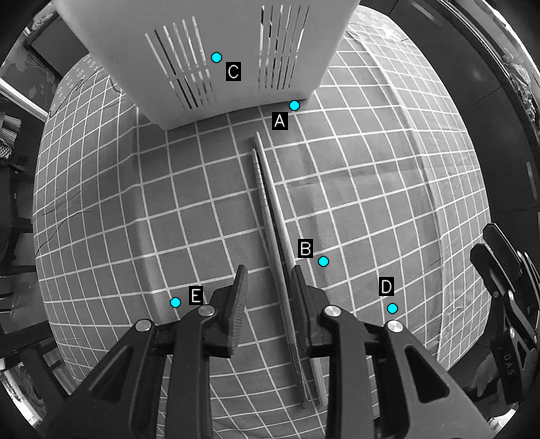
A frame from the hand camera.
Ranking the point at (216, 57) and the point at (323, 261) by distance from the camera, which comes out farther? the point at (323, 261)
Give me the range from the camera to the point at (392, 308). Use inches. 5.7 inches
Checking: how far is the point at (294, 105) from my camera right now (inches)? 6.0 inches
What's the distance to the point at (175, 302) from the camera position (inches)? 5.4 inches
